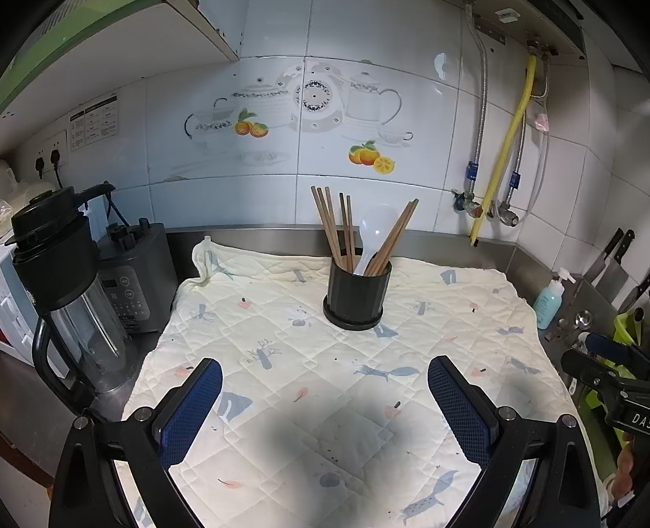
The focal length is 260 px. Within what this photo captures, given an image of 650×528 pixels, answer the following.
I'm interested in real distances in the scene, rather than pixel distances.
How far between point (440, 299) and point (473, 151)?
0.36m

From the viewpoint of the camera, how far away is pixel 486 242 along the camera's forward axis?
592mm

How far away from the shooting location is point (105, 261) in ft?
0.97

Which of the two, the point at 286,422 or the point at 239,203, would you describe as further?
the point at 239,203

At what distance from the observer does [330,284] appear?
436 millimetres

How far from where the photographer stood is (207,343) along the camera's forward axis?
0.37 meters

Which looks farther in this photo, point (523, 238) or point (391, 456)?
point (523, 238)

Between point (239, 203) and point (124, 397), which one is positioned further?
point (239, 203)

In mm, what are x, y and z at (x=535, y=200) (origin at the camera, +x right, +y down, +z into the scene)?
(595, -196, 536)

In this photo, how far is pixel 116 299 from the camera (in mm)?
320

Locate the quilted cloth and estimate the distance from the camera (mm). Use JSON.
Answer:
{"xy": [428, 311], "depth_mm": 493}

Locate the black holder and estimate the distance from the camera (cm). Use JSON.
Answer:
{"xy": [357, 295], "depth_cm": 40.5}

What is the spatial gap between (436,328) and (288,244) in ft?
1.13

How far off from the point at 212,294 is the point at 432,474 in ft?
1.61

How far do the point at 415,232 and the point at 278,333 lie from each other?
374mm

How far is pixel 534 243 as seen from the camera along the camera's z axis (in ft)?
1.83

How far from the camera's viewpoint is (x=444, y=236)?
573 mm

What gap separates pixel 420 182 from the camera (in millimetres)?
523

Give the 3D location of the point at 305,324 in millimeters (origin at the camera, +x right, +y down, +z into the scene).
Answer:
(-34, 105, 440)

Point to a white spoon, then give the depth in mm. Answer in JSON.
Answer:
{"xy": [371, 232], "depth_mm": 458}
